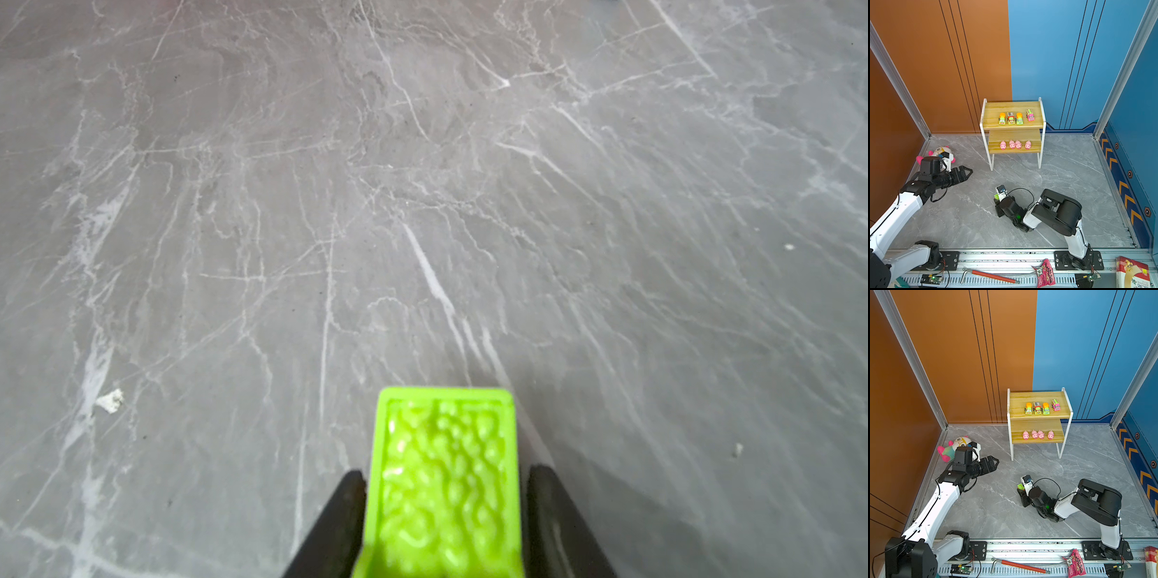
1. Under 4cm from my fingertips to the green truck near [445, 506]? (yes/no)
Yes
